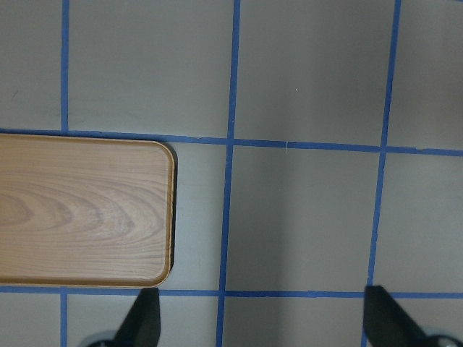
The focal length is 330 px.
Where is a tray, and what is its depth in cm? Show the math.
Position in the image: (87, 209)
Endpoints: (83, 285), (87, 138)
Size in pixels = √((87 − 83)² + (285 − 138)²) = 147 px
Real size ≈ 22.5 cm
Distance = focal length × real size ÷ size in pixels = 330 × 22.5 ÷ 147 = 50.5 cm
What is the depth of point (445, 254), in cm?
55.5
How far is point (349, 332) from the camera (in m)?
0.556
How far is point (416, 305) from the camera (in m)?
0.560
